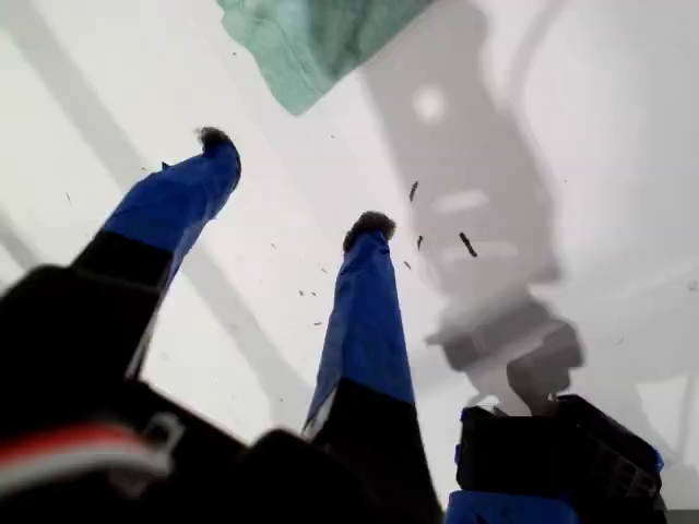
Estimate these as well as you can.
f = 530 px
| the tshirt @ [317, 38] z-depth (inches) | 9.4 |
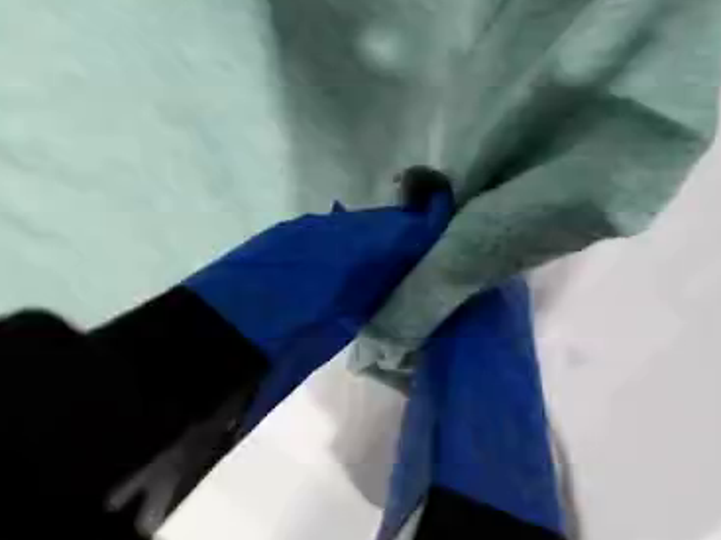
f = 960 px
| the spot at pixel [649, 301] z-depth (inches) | 10.5 |
